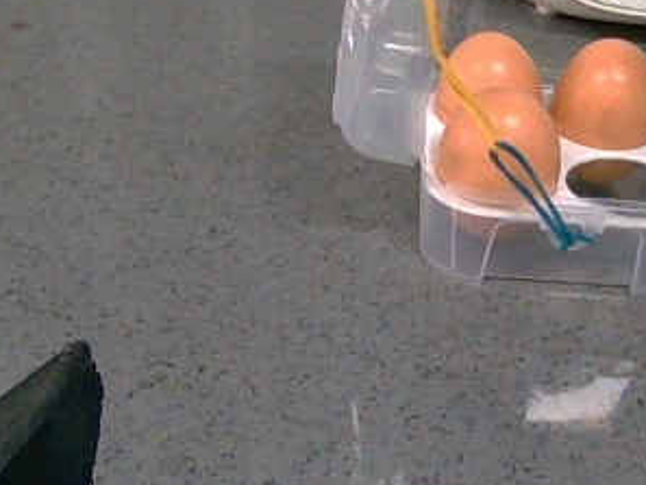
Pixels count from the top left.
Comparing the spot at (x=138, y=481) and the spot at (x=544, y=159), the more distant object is the spot at (x=544, y=159).
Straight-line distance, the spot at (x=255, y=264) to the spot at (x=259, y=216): 30 mm.
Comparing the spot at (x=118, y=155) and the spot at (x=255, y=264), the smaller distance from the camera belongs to the spot at (x=255, y=264).
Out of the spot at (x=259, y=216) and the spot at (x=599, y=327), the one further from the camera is the spot at (x=259, y=216).
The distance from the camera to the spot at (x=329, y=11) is 515 mm.
